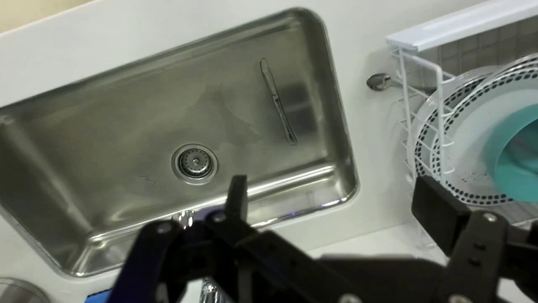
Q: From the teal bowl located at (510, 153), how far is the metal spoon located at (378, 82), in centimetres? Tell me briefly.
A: Around 25.9 cm, point to point.
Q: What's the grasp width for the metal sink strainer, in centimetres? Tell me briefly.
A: Around 11.3 cm across.
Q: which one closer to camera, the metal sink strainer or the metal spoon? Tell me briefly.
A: Closer: the metal spoon
